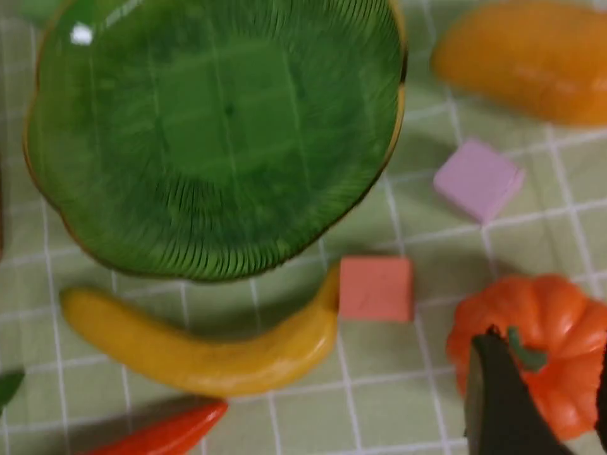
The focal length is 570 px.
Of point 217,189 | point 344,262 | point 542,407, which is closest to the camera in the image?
point 542,407

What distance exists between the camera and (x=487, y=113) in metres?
0.35

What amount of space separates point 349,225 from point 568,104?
5.63 inches

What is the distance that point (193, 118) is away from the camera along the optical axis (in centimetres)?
41.7

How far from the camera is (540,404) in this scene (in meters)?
0.26

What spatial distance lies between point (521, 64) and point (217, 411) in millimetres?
265

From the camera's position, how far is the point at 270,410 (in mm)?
356

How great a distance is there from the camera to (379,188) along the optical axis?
14.28 inches

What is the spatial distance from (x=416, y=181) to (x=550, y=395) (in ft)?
0.50

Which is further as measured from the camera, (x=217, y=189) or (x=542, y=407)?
(x=217, y=189)

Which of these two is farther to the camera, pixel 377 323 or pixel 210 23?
pixel 210 23

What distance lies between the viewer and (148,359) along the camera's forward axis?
0.35 meters

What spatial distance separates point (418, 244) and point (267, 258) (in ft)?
0.30

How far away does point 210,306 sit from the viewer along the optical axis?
0.38m

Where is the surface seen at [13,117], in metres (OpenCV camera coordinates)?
(-0.226, -0.086, 0.462)

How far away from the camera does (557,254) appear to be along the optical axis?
320 mm

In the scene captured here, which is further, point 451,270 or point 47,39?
point 47,39

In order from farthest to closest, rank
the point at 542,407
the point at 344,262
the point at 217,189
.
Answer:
the point at 217,189 > the point at 344,262 > the point at 542,407

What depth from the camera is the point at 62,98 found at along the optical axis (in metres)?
0.41

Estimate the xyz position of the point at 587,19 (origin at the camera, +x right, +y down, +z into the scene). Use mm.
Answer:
(145, -107, 292)

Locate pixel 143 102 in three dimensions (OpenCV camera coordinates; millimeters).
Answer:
(-117, -92, 429)

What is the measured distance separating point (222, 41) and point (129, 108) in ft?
0.27

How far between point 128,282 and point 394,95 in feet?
0.72
